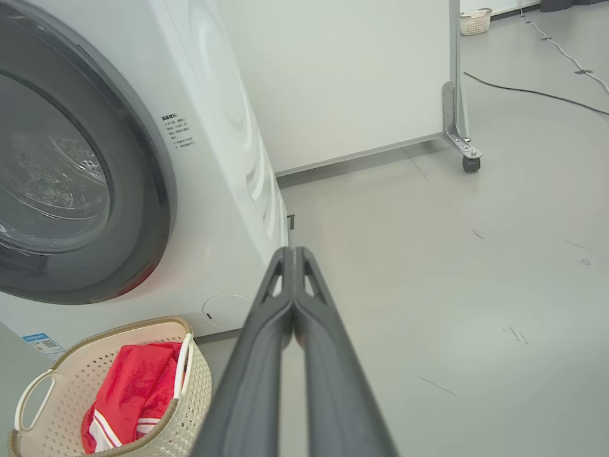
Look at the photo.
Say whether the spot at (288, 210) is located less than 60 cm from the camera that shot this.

No

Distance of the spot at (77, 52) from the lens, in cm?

34.2 cm

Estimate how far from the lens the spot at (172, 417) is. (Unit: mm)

407 mm

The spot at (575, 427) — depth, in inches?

15.4 in

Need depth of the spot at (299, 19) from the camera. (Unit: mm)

923 mm

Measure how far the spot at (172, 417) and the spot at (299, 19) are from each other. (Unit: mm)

1023 mm

